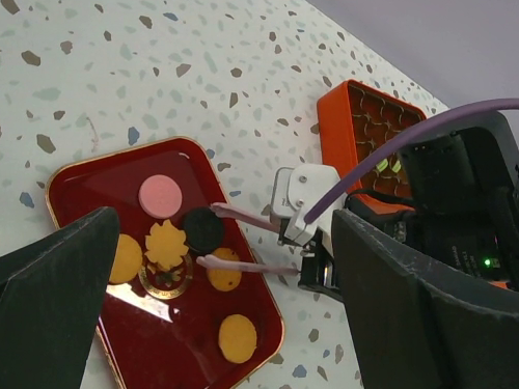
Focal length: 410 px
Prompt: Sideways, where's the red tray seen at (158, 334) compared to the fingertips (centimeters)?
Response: Lining my fingers up with the red tray seen at (158, 334) takes a sideways move of 7.0 centimeters to the left.

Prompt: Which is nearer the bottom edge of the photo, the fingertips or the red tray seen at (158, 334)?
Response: The red tray seen at (158, 334) is nearer the bottom of the photo than the fingertips.

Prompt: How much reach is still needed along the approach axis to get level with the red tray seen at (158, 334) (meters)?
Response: Depth-wise, along the approach, the red tray seen at (158, 334) lies in front of the fingers by 0.036 meters.

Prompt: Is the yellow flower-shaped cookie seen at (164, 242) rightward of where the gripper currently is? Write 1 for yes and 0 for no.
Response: 0

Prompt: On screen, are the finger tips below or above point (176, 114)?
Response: The finger tips appear below point (176, 114) in the photo.

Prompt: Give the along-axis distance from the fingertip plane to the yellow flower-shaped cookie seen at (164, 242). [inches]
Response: Moving straight along its axis, the tool tip reaches the level of the yellow flower-shaped cookie seen at (164, 242) after 4.3 inches.

